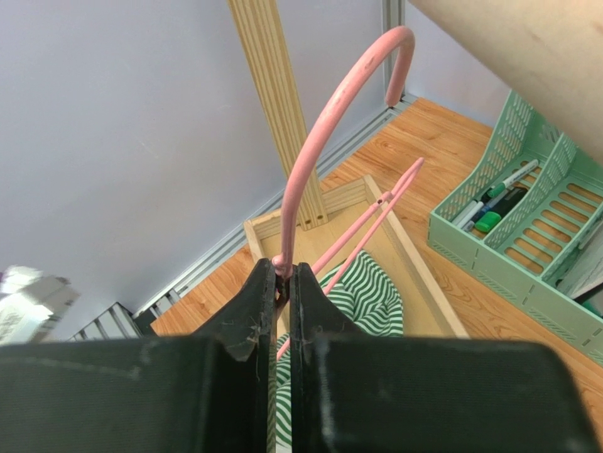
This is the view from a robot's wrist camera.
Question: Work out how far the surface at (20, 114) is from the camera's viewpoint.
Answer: Roughly 46 cm.

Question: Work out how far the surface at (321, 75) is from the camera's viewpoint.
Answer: Roughly 75 cm.

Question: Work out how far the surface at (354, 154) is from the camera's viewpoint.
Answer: Roughly 81 cm.

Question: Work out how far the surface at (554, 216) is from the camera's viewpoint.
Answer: Roughly 65 cm.

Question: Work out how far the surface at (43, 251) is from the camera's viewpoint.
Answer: Roughly 57 cm.

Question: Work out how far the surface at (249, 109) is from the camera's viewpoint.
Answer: Roughly 68 cm.

